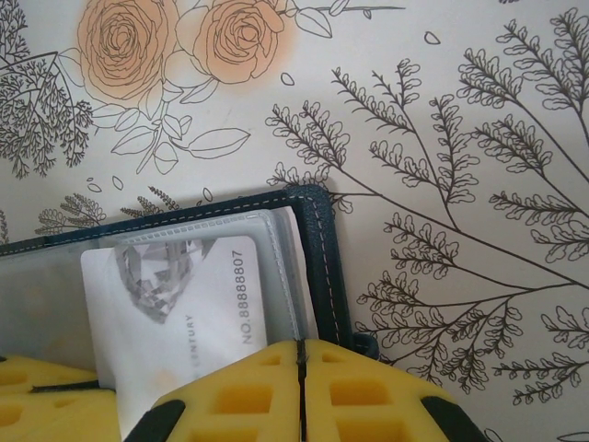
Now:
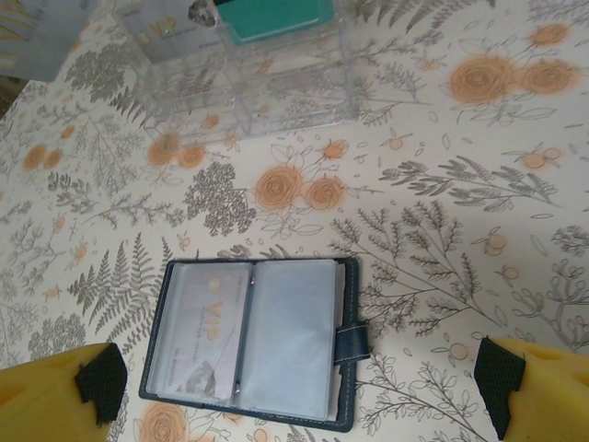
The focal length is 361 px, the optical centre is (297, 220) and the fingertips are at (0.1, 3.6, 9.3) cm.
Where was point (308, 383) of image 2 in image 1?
out of view
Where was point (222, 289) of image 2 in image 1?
[54, 311]
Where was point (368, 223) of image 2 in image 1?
[366, 109]
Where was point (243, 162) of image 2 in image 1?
out of view
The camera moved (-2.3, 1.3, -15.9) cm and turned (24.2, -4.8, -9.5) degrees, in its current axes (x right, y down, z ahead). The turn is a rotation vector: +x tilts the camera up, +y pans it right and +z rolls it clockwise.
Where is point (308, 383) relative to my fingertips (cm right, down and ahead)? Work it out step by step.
Match in image 1: out of view, so can't triangulate
Estimated depth: about 21.1 cm
Right of the camera = (x - centre x) * depth / focal length = (308 - 297) * 21.1 / 361 = 0.6 cm
Down from the camera = (y - centre y) * depth / focal length = (383 - 220) * 21.1 / 361 = 9.5 cm
From the fingertips = (right, down, depth) - fingertips = (0.6, 9.5, 21.1) - (0.1, 3.6, 9.3) = (0.5, 5.9, 11.8) cm
If I closed now, would that point be between the fingertips? no
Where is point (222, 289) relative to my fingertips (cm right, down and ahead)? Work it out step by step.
Match in image 1: (54, 311)
Lens distortion: small
Corrected for the turn = (54, 311) rotated by (-24.2, 4.8, 9.5) degrees = (28, 442)
Disparity in x = 28 - 222 = -194 px
Pixels from centre = 28 - 297 = -269 px
Depth = (focal length * move right - pixels from centre * move ahead) / disparity = (361 * (-2.3) - (-269) * (-15.9)) / (-194) = (-830.3 - 4277.1) / (-194) = -5107.4 / (-194) = 26.3 cm
Right of the camera = (x - centre x) * depth / focal length = (222 - 297) * 26.3 / 361 = -5.5 cm
Down from the camera = (y - centre y) * depth / focal length = (289 - 220) * 26.3 / 361 = 5.0 cm
From the fingertips = (right, down, depth) - fingertips = (-5.5, 5.0, 26.3) - (0.1, 3.6, 9.3) = (-5.6, 1.4, 17.0) cm
If I closed now, would that point be between the fingertips? no
